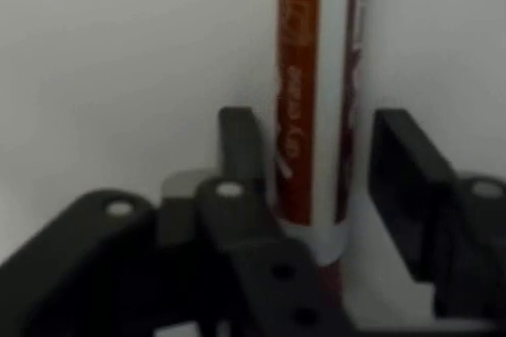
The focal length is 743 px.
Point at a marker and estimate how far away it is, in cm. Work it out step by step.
Pixel: (329, 11)
Endpoints: (276, 53), (362, 59)
Apparent size = sqrt((362 - 276)**2 + (59 - 53)**2) = 86 px
True size ~ 1.8 cm
Depth = focal length * true size / apparent size = 743 * 1.8 / 86 = 15.6 cm
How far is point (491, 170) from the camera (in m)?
0.170
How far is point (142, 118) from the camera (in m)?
0.174
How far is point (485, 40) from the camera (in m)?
0.161
